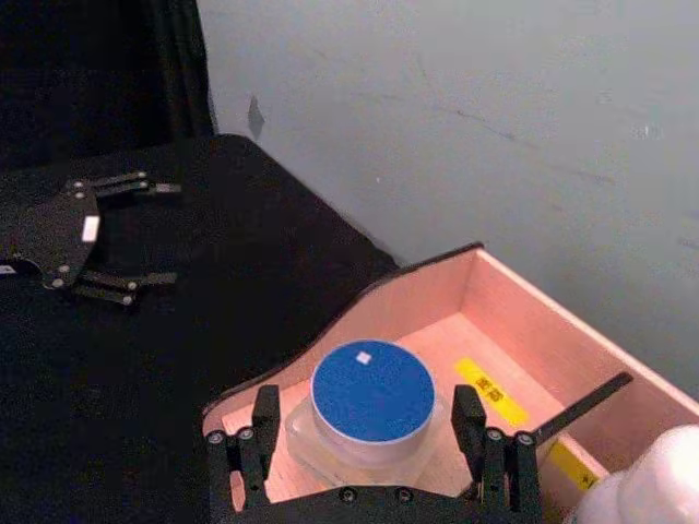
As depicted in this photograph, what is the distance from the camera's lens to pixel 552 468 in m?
0.19

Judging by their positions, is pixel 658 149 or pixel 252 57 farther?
pixel 252 57

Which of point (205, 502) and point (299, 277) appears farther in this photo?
point (299, 277)

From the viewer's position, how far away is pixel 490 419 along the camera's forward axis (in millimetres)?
235

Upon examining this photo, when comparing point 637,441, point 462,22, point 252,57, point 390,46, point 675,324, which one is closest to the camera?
point 637,441

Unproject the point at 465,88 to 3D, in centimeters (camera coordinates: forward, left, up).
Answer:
(33.4, -9.3, 13.5)

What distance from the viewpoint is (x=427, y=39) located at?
34.9 centimetres

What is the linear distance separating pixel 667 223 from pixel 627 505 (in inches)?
7.45

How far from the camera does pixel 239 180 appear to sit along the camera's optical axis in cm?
63.7

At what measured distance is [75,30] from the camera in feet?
2.29

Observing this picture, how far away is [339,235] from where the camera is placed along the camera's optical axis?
0.53 m

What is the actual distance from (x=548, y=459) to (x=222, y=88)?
0.81 meters

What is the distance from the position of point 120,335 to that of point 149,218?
0.681 ft

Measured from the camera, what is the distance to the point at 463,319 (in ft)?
0.97

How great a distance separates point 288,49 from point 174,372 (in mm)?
418

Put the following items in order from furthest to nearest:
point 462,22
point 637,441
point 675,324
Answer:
point 462,22
point 675,324
point 637,441

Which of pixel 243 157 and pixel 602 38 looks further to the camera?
pixel 243 157

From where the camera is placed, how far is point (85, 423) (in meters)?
0.32

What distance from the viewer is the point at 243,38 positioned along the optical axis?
65.4 cm

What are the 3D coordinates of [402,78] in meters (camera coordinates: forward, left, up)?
(0.391, -0.051, 0.168)

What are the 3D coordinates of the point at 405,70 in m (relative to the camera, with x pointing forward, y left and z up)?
(0.383, -0.053, 0.172)

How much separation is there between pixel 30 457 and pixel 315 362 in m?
0.22

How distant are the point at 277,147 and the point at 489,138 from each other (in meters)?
0.42
